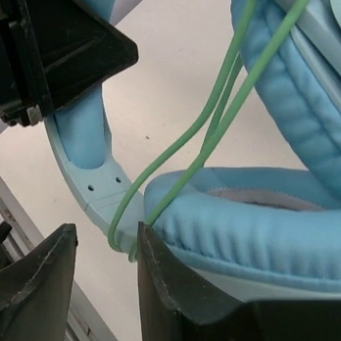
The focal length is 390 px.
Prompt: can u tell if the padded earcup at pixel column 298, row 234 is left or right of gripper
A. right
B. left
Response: A.

